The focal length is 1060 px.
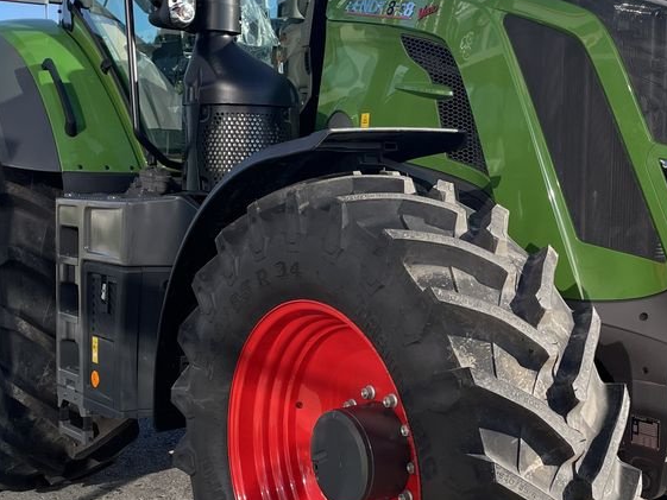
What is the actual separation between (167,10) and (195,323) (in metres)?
1.04

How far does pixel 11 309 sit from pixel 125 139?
78 cm

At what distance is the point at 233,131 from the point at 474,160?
895 mm

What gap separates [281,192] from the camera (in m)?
2.75

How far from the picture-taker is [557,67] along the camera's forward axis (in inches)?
110

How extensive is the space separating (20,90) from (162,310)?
1.36 meters

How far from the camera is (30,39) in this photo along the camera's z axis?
14.7 ft

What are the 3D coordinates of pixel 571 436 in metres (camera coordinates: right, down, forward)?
(0.49, 0.38, 2.17)

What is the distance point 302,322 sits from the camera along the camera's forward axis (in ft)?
9.27

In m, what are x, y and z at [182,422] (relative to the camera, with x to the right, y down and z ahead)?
(-0.49, 0.57, 3.56)

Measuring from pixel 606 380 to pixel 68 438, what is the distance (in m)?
2.25

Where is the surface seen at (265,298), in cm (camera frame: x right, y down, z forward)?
(-17, 13, 277)

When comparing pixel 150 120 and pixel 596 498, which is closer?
pixel 596 498

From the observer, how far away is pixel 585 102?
276cm

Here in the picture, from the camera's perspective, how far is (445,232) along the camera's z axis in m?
2.44

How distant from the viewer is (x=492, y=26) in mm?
2915

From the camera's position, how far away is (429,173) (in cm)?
306

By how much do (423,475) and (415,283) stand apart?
419 millimetres

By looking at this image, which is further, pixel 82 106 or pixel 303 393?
pixel 82 106

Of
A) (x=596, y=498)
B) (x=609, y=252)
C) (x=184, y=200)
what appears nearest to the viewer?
(x=596, y=498)

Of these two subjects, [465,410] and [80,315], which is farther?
[80,315]

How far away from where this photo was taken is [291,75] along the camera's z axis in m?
3.64

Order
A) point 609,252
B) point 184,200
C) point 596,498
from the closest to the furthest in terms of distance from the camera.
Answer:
1. point 596,498
2. point 609,252
3. point 184,200
